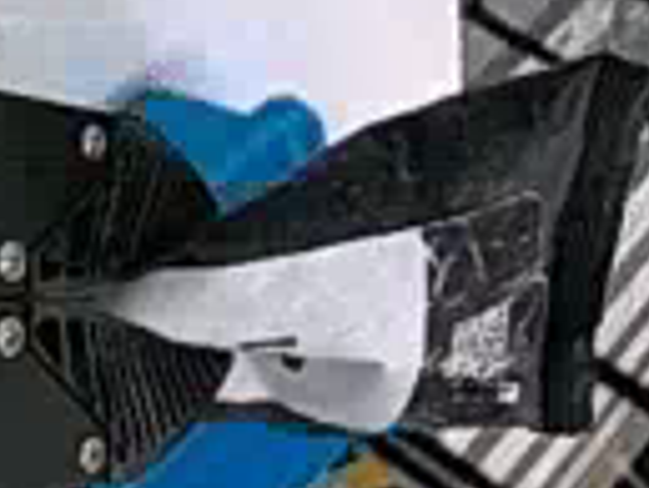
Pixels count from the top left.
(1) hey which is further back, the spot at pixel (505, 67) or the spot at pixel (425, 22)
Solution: the spot at pixel (505, 67)
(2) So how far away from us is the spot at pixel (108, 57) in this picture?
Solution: 0.48 m
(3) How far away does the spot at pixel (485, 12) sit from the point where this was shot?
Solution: 2.30 m
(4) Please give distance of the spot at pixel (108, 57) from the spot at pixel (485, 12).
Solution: 1.91 m
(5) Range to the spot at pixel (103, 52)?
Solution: 0.47 m
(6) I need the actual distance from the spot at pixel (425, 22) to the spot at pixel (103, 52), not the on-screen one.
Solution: 0.24 m
